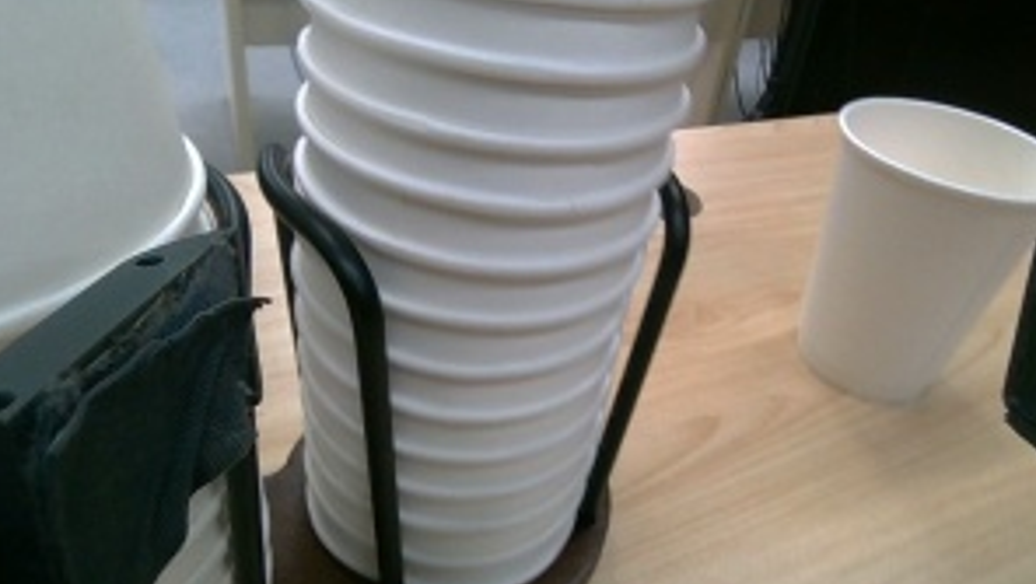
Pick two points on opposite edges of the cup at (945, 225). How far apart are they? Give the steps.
Actual span ≈ 12.6 cm
Edges: (910, 400), (969, 112)
Span in pixels = √((969 - 910)² + (400 - 112)²) = 294 px
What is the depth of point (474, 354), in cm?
16.5
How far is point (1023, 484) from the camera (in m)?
0.30
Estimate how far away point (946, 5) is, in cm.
127.8
